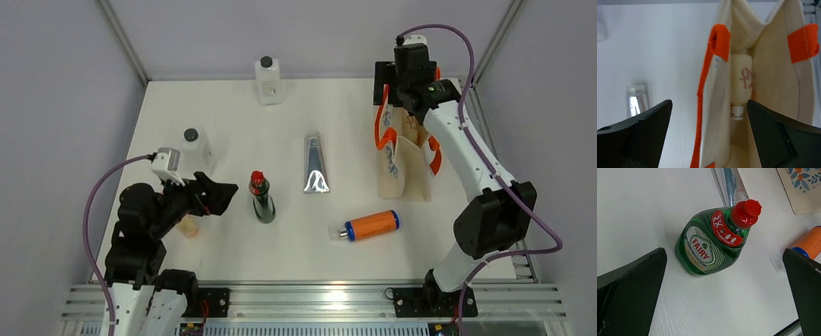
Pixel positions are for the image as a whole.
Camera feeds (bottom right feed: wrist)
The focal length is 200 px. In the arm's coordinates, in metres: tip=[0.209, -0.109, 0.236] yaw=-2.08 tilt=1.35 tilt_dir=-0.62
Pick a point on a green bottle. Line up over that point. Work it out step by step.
Green bottle: pixel (712, 242)
Where the gripper would land: (662, 291)
Error right in the picture: about 0.030 m
Error up in the picture: about 0.049 m
Picture right, in the arm's axes = (cos(yaw), sin(yaw)) = (cos(-2.08), sin(-2.08)) = (-0.487, -0.873)
Picture up, in the arm's axes = (-sin(yaw), cos(yaw)) = (0.873, -0.487)
Move = error right * picture right + error up * picture up = 0.030 * (-0.487, -0.873) + 0.049 * (0.873, -0.487) = (0.028, -0.050) m
Target = tip + move = (0.209, -0.109) + (0.028, -0.050) = (0.237, -0.159) m
Length of the move = sqrt(0.028^2 + (-0.050)^2) = 0.057 m
Lined up already (within 0.02 m)? 0.057 >= 0.02, so no
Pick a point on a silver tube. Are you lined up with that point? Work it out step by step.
Silver tube: pixel (730, 177)
Where the gripper would land: (662, 291)
Error right in the picture: about 0.107 m
Error up in the picture: about 0.257 m
Picture right, in the arm's axes = (cos(yaw), sin(yaw)) = (cos(-2.08), sin(-2.08)) = (-0.487, -0.873)
Picture up, in the arm's axes = (-sin(yaw), cos(yaw)) = (0.873, -0.487)
Move = error right * picture right + error up * picture up = 0.107 * (-0.487, -0.873) + 0.257 * (0.873, -0.487) = (0.172, -0.219) m
Target = tip + move = (0.209, -0.109) + (0.172, -0.219) = (0.381, -0.328) m
Length of the move = sqrt(0.172^2 + (-0.219)^2) = 0.278 m
Lined up (within 0.02 m)? 0.278 >= 0.02, so no
